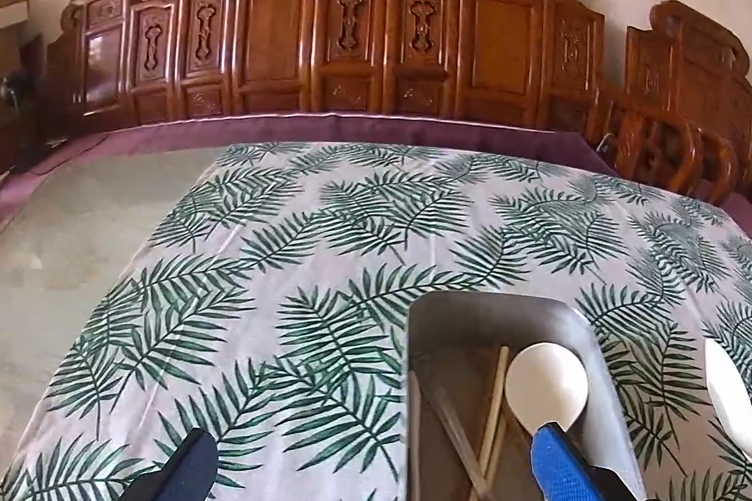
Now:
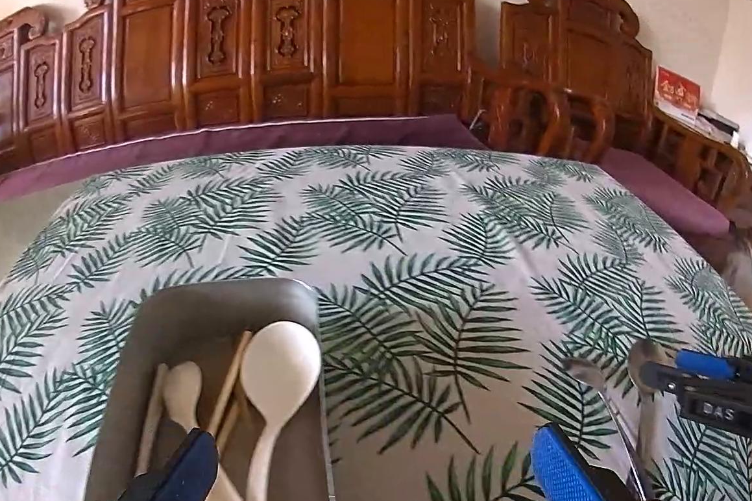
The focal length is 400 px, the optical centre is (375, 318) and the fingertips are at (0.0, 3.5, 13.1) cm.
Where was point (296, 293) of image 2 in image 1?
[562, 316]
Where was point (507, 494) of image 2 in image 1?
out of view
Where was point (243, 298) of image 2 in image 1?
[506, 313]
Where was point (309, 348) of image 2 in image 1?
[577, 372]
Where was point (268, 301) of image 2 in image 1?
[531, 319]
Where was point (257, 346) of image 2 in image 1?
[522, 364]
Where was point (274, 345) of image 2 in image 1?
[541, 366]
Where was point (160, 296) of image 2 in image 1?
[428, 300]
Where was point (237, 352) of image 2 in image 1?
[499, 368]
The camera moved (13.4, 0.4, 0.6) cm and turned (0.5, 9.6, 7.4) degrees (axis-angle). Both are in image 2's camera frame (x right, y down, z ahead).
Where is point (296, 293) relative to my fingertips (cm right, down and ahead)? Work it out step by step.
Match in image 1: (562, 316)
Lens distortion: too large to triangulate
Depth ≈ 25.5 cm
Right of the camera = (x - centre x) · depth / focal length = (296 - 375) · 25.5 / 400 = -5.0 cm
Down from the camera = (y - centre y) · depth / focal length = (293 - 318) · 25.5 / 400 = -1.6 cm
Offset = (right, down, depth) - fingertips = (-5.0, -1.6, 25.5) - (0.0, 3.5, 13.1) = (-5.0, -5.1, 12.4) cm
Would closing now pinch that exact spot? no
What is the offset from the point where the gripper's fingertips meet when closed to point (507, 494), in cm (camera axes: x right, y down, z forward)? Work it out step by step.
Match in image 1: out of view, so can't triangulate
Depth ≈ 21.1 cm
Right of the camera ≈ 7.8 cm
Down from the camera ≈ 10.4 cm
Offset = (right, down, depth) - fingertips = (7.8, 10.4, 21.1) - (0.0, 3.5, 13.1) = (7.8, 6.9, 8.0) cm
Would closing now pinch that exact spot? no
